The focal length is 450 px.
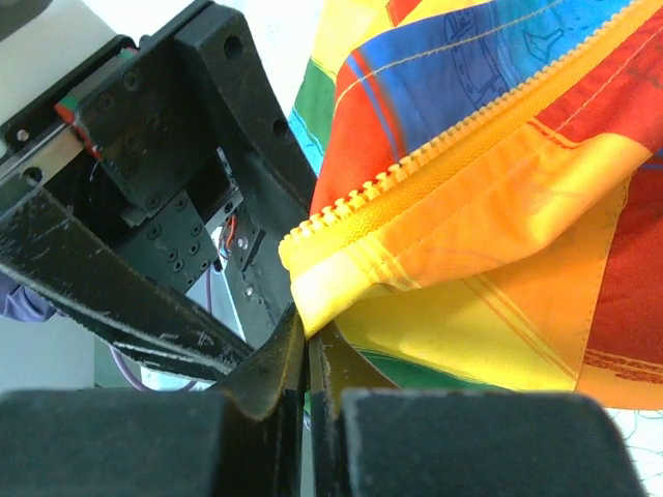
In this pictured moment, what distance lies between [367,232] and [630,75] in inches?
3.69

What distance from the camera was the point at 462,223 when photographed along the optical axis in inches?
4.81

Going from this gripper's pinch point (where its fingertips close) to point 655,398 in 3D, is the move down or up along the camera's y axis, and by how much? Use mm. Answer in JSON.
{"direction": "down", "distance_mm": 32}

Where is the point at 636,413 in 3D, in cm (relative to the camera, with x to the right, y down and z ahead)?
(12.0, 6.5, 17.9)

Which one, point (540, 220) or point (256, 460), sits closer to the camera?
point (256, 460)

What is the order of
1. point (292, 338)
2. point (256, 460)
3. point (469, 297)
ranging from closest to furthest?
point (256, 460) < point (292, 338) < point (469, 297)

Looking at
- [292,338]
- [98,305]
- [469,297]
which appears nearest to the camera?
[292,338]

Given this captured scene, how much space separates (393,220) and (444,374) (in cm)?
6.4

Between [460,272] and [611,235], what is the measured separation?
78 millimetres

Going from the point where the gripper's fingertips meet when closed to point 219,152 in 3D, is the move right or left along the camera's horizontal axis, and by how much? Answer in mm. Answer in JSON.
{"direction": "left", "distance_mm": 41}

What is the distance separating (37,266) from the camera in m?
0.113

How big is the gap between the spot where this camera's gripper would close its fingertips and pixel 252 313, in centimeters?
34.1

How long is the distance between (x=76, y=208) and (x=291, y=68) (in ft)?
1.182

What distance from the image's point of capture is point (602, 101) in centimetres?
13.3

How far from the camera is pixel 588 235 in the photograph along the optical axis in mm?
164

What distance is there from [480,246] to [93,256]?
0.354ft

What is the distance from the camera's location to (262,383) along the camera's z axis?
0.078m

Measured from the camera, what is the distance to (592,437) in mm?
32

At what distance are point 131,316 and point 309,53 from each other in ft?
1.211

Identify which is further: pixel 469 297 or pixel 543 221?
pixel 469 297

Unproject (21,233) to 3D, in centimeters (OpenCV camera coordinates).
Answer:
(-7.8, -0.4, 10.8)

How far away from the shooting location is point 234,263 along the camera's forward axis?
0.528 meters

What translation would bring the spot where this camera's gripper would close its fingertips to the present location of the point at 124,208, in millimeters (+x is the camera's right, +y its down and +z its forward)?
(-68, -35, 13)

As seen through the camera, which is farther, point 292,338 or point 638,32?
point 638,32

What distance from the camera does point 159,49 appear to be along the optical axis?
0.134 meters

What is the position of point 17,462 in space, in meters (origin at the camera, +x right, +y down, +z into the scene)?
(-0.022, 0.015, 0.029)

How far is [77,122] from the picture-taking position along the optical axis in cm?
12.4
